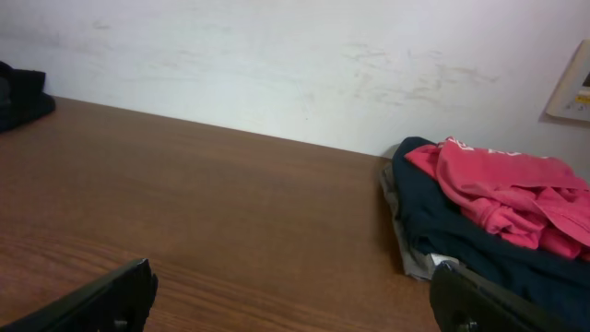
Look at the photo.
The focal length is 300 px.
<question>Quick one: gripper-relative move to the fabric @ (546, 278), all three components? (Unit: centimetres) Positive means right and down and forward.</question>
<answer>24.7, 14.9, 14.8</answer>
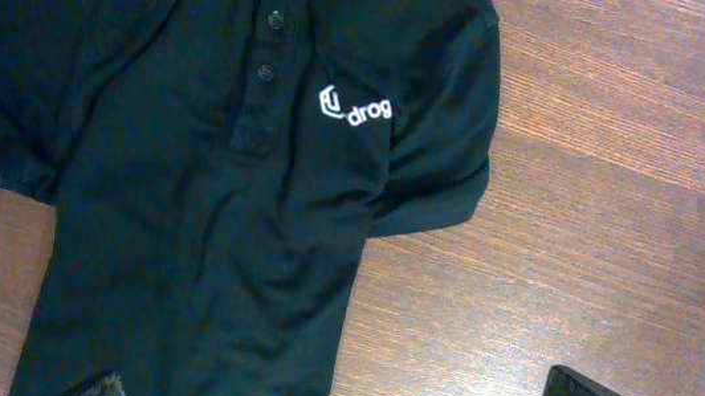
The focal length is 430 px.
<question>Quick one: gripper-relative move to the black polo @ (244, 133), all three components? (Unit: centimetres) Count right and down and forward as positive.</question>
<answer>-6.0, -1.1, 21.0</answer>
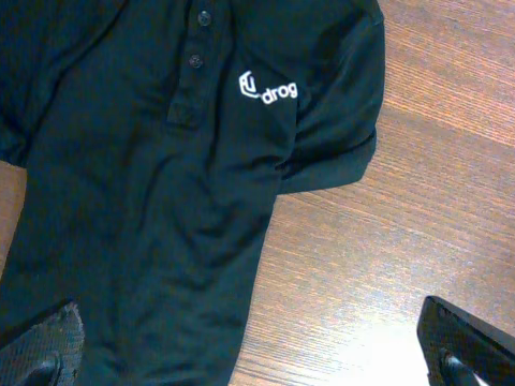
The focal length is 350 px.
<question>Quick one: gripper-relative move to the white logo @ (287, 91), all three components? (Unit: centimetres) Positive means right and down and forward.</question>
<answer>2.8, -2.2, 21.9</answer>
